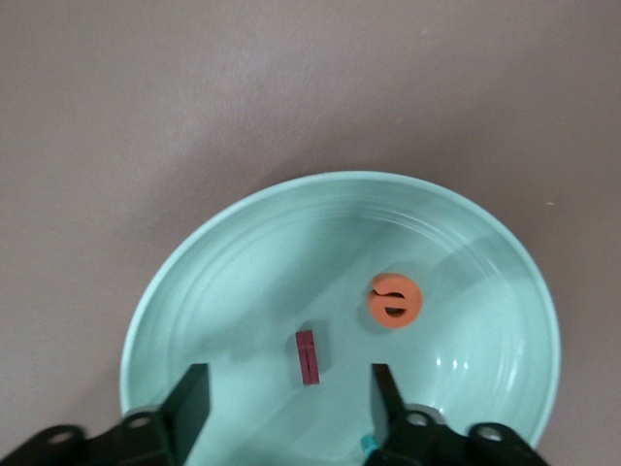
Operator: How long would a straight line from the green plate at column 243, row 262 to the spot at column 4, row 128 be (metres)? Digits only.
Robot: 0.115
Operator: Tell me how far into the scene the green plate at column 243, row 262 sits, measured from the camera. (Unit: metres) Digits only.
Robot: 0.167
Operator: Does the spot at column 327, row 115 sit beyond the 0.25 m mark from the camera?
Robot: no
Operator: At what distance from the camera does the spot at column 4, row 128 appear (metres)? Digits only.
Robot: 0.157
